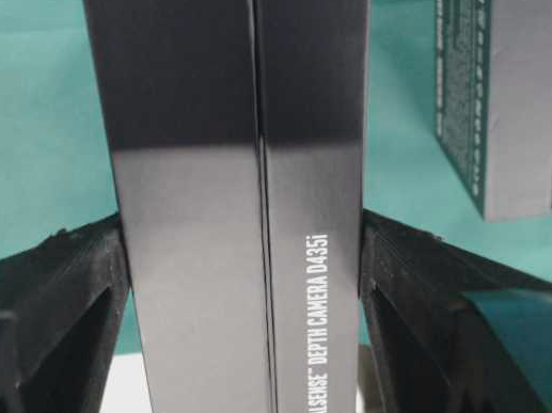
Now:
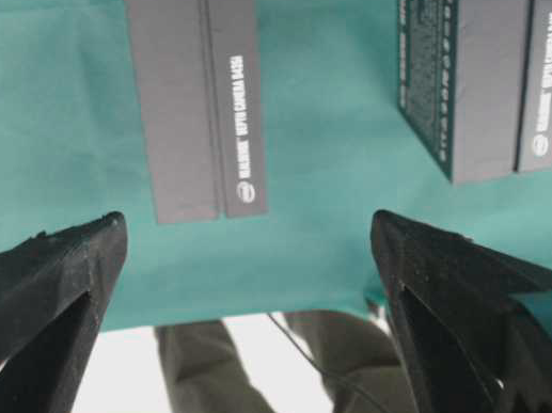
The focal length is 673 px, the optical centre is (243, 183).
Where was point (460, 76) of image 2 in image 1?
[493, 106]
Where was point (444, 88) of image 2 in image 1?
[477, 117]
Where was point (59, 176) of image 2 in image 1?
[85, 194]
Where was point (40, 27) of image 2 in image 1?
[67, 45]
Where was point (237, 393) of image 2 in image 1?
out of view
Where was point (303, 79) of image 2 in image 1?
hidden
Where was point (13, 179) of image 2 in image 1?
[40, 195]
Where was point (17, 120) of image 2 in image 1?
[44, 136]
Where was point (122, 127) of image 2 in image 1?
hidden
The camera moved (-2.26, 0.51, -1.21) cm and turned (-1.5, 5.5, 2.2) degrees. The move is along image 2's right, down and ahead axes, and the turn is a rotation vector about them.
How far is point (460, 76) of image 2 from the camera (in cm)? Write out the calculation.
Match in image 1: (493, 106)
Lens distortion: small
Corrected for the turn = (493, 106) rotated by (1.5, -5.5, -2.2) degrees = (419, 83)
Disparity in x = 419 − 460 = -41 px
Pixels from centre = 419 − 243 = 176 px
Depth = (focal length × move right − pixels from centre × move ahead) ÷ disparity = (673 × (-2.26) − 176 × (-1.21)) ÷ (-41) = (-1520.98 − (-212.96)) ÷ (-41) = -1308.02 ÷ (-41) = 31.9 cm
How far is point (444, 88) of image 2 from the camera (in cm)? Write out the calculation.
Match in image 1: (477, 117)
Lens distortion: small
Corrected for the turn = (477, 117) rotated by (1.5, -5.5, -2.2) degrees = (404, 94)
Disparity in x = 404 − 444 = -40 px
Pixels from centre = 404 − 243 = 161 px
Depth = (focal length × move right − pixels from centre × move ahead) ÷ disparity = (673 × (-2.26) − 161 × (-1.21)) ÷ (-40) = (-1520.98 − (-194.81)) ÷ (-40) = -1326.17 ÷ (-40) = 33.2 cm
